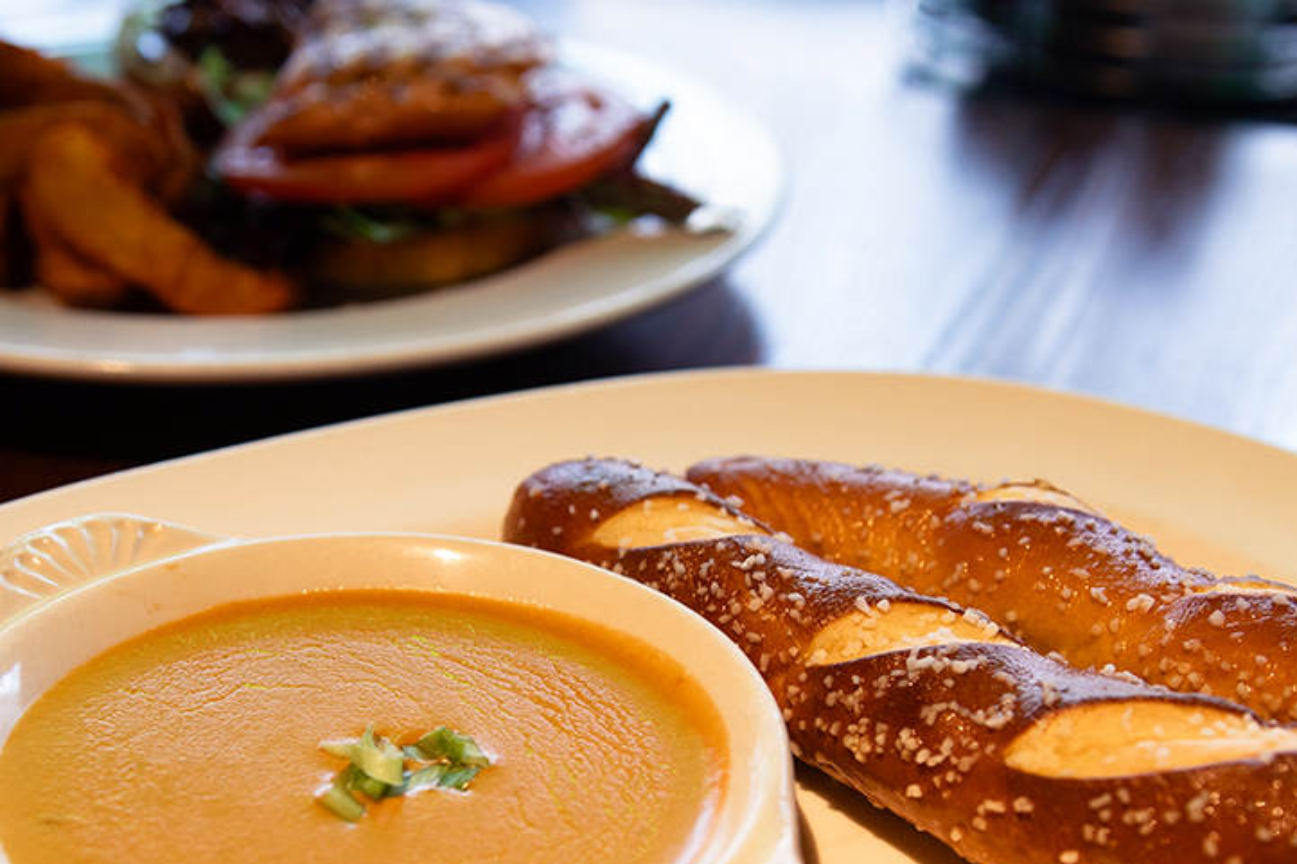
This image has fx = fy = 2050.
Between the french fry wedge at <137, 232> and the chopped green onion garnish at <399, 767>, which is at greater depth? The french fry wedge.
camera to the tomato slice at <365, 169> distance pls 0.482 m.
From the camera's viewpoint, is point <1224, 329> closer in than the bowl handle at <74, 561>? No.
